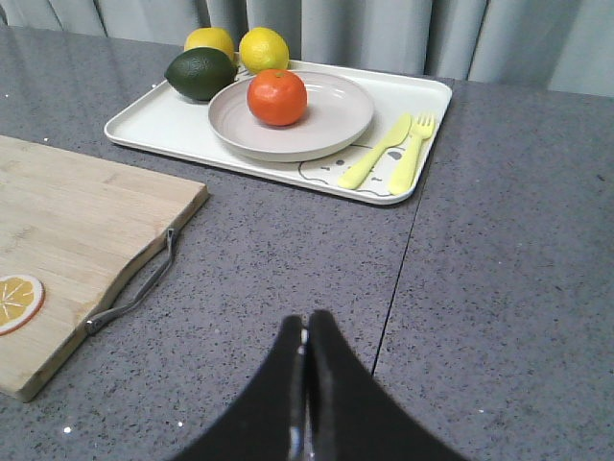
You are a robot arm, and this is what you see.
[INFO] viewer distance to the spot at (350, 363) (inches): 3.4
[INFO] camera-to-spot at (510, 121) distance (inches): 22.7
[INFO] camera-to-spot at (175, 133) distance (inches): 22.6
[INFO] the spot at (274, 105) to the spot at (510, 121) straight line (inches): 11.3
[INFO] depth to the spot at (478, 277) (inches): 15.5
